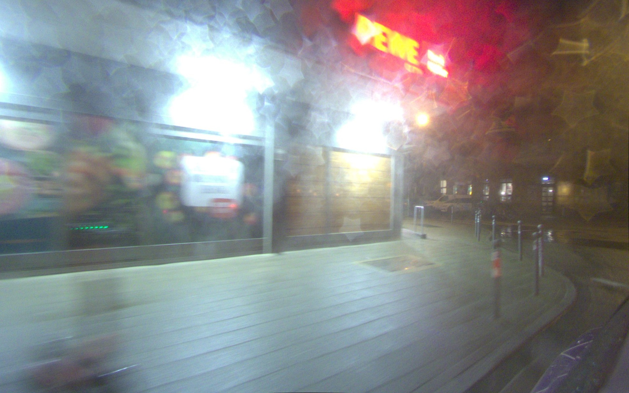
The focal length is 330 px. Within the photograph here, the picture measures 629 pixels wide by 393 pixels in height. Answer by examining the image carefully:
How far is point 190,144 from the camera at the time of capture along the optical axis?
6.23 metres

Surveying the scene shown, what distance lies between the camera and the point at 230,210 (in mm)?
6694

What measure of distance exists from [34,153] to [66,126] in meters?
0.57

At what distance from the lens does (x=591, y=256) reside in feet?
27.3

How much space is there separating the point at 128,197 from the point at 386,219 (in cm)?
657

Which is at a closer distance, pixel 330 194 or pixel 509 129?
pixel 330 194

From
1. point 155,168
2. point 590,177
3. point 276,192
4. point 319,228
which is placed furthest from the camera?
point 590,177

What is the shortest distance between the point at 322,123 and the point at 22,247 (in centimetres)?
606

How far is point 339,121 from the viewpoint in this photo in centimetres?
837

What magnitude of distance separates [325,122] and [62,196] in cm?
549

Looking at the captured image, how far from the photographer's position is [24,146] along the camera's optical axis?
481 cm

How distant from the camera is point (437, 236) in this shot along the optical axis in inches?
423

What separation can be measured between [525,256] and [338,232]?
4435 millimetres

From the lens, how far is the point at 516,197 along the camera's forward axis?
104 feet

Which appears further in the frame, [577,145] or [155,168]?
[577,145]

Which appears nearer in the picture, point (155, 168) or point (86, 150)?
point (86, 150)

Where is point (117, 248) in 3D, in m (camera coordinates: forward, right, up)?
(5.50, -3.26, -0.91)

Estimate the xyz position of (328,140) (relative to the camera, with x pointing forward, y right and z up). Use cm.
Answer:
(811, 46, 125)

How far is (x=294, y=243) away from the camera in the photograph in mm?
7555

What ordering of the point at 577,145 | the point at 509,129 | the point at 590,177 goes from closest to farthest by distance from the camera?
the point at 590,177 → the point at 577,145 → the point at 509,129

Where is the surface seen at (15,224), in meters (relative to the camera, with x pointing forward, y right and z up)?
(4.77, -4.33, -0.45)

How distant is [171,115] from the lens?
5.98 m

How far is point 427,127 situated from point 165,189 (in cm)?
4716
